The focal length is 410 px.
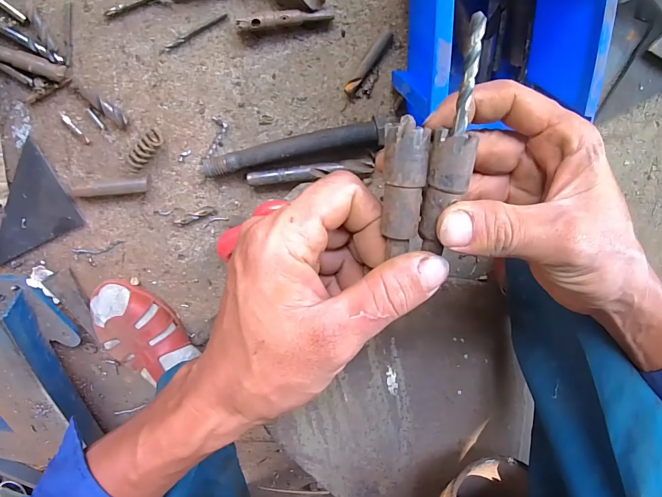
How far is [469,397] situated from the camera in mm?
370

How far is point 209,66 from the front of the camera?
29.5cm

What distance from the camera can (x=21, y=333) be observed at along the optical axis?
1.204ft

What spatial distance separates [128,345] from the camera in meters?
0.407

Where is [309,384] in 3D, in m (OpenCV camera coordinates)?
(-0.009, 0.057, 0.166)

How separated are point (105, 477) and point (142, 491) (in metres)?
0.024

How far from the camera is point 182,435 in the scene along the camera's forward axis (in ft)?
0.584

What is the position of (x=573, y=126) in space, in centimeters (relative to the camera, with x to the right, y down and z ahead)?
(10.8, -5.9, 15.8)

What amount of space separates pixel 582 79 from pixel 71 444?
43.1 centimetres

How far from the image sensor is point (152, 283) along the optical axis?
0.420 m

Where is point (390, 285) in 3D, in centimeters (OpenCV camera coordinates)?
(2.5, 1.5, 16.9)

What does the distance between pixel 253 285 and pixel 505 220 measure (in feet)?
0.345

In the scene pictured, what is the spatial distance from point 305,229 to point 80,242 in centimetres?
32.5

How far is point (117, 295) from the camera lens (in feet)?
1.282

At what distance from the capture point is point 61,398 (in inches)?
17.85

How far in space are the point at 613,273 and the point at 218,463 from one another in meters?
0.358

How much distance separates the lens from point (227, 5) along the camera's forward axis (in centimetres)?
26.6
